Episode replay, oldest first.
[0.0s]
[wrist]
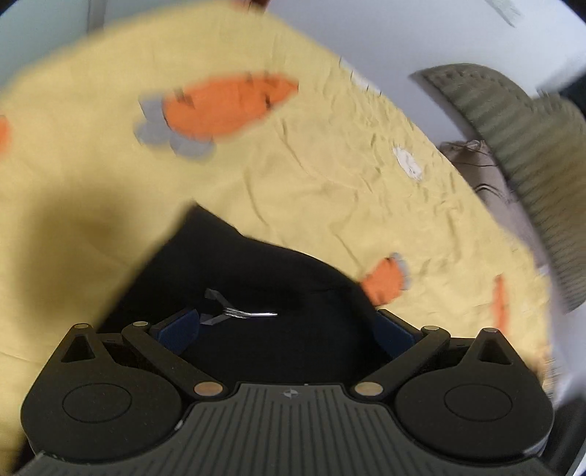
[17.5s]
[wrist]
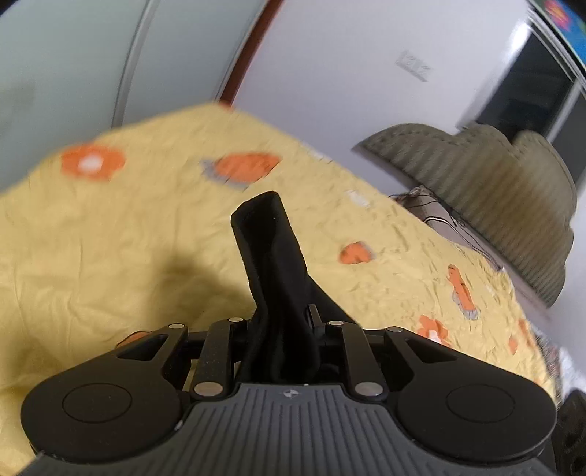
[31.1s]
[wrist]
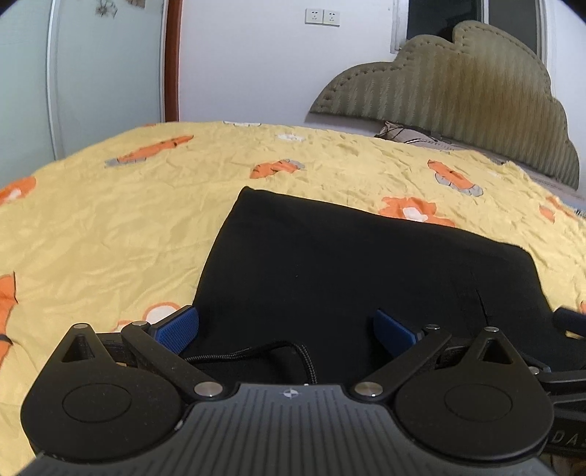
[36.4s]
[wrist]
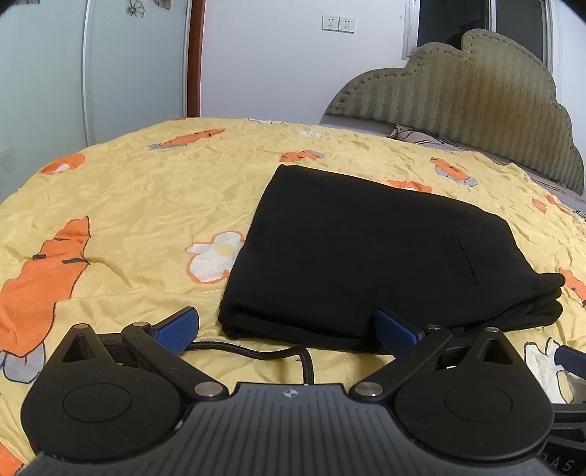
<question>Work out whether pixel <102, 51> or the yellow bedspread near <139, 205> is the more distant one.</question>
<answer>Pixel <102, 51> is the more distant one.</answer>
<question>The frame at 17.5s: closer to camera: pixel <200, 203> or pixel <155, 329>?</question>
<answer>pixel <155, 329></answer>
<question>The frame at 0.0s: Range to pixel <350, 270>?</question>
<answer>About 273 mm.</answer>
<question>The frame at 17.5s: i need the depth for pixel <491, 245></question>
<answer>Its depth is about 1485 mm.</answer>
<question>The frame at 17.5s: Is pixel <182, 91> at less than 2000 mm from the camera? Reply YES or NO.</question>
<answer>YES.</answer>
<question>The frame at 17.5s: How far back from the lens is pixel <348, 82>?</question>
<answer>About 1244 mm from the camera.</answer>
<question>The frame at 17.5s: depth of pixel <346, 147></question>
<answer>Its depth is about 1447 mm.</answer>
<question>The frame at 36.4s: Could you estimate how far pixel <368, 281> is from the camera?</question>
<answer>Depth: 176 mm.</answer>
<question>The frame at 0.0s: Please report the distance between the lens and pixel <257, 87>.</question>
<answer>About 311 mm.</answer>
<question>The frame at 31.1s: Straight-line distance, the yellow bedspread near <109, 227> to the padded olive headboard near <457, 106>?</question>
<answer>Approximately 1653 mm.</answer>
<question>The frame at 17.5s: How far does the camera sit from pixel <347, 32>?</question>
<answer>It's about 1088 mm away.</answer>
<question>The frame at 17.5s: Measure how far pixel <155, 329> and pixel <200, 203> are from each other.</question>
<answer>They're about 203 mm apart.</answer>
